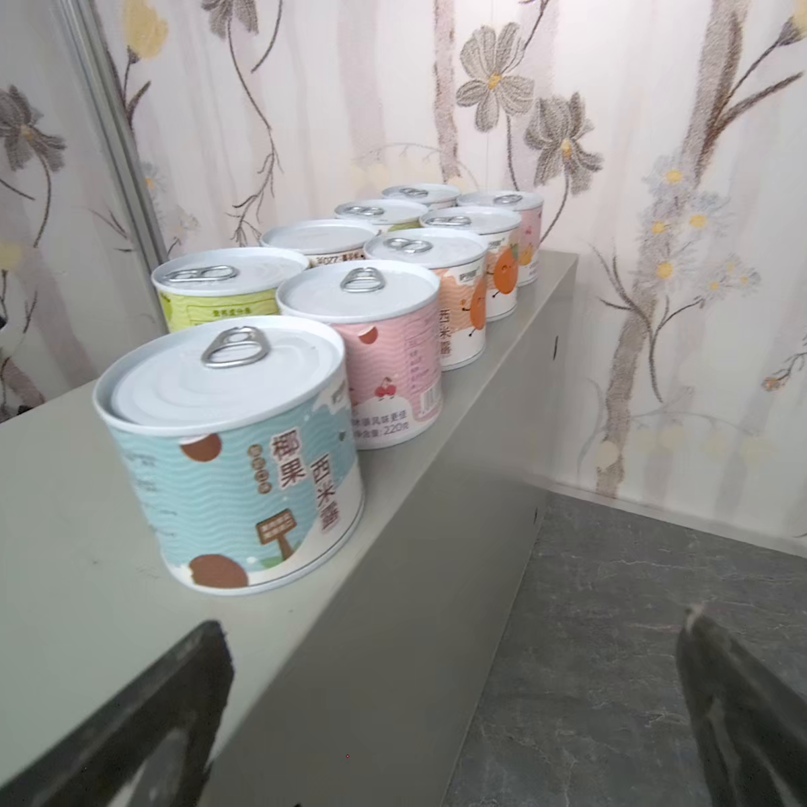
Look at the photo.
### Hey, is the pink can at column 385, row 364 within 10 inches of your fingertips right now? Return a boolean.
True

